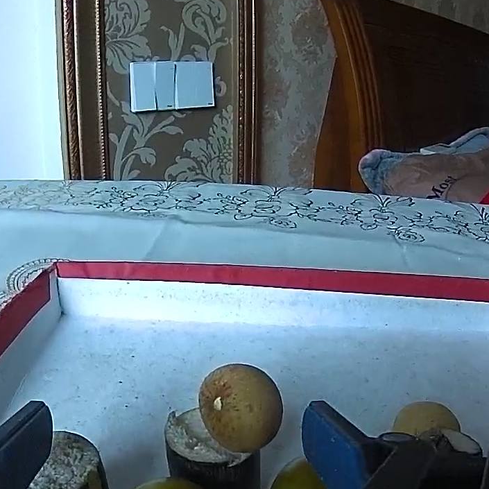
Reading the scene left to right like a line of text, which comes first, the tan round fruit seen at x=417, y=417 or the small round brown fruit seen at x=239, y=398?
The small round brown fruit
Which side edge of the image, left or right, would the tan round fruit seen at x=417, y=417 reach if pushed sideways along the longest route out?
Left
